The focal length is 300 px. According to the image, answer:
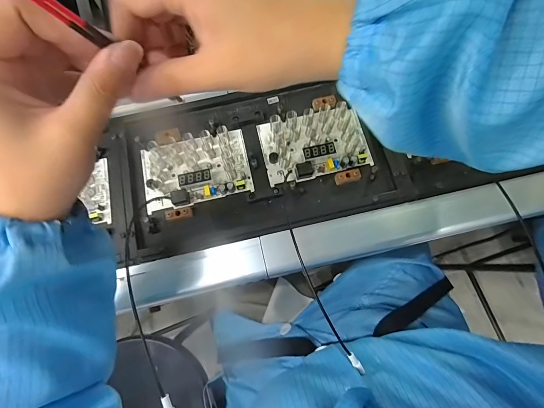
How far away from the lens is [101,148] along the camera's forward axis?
1.286ft

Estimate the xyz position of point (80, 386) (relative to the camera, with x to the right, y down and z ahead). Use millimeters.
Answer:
(-143, 137, 224)

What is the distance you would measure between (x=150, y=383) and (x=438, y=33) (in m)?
0.741

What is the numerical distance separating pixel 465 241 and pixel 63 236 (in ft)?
4.290

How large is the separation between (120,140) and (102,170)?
0.153 feet

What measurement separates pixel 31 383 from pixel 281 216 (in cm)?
26.9

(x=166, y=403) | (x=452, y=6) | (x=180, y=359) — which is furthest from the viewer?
(x=180, y=359)

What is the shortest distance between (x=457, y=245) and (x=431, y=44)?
1244 millimetres

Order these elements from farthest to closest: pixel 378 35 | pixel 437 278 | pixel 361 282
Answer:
pixel 437 278 → pixel 361 282 → pixel 378 35

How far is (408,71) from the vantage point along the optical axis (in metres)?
0.133

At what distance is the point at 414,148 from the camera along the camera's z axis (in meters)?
0.194

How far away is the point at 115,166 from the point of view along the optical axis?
1.282 ft

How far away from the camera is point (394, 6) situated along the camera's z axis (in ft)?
0.428

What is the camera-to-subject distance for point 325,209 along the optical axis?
37.5 centimetres

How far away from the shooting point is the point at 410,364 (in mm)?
255

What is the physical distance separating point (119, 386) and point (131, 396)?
1.30 inches

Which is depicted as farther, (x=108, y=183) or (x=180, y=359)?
(x=180, y=359)

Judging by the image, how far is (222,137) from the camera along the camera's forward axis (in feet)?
1.248

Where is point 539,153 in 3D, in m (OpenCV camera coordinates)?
(0.145, -0.028, 0.162)

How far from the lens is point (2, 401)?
0.187m

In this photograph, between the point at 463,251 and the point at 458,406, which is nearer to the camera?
the point at 458,406

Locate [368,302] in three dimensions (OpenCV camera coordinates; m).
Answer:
(0.157, 0.161, 0.491)

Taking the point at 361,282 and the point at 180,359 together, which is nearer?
the point at 361,282
